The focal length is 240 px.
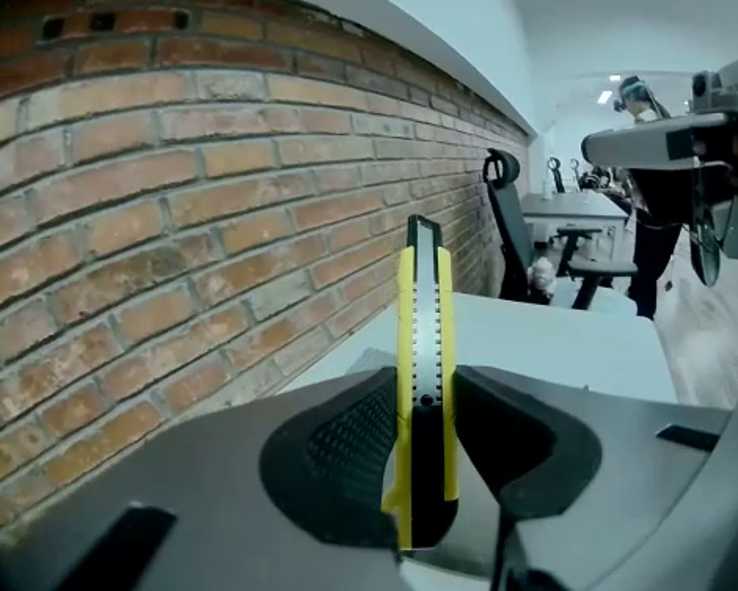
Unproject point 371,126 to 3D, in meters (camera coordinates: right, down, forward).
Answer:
(-0.009, -0.376, 0.453)

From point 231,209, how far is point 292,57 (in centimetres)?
29.1

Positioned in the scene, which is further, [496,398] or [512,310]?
[512,310]

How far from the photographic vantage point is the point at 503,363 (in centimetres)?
34.7

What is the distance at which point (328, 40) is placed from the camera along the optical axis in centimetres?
31.7

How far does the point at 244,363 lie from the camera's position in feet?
1.234

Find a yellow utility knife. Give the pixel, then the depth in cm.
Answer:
(424, 310), 10.7 cm

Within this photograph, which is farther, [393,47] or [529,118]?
[529,118]

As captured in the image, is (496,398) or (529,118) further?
(529,118)

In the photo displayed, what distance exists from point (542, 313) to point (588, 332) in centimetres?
10.4

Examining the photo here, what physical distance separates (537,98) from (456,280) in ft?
7.826

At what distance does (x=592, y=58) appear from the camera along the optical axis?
89.2 cm

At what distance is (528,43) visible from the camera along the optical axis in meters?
1.187

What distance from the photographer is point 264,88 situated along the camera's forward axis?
28.9 cm

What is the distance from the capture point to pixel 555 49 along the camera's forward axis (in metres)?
1.071

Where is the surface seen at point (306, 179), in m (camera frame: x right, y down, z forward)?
(-0.116, -0.199, 0.390)

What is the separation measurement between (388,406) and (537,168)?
112.24 inches

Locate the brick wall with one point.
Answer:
(153, 165)

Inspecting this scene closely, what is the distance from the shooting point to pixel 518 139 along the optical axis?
1.445 meters
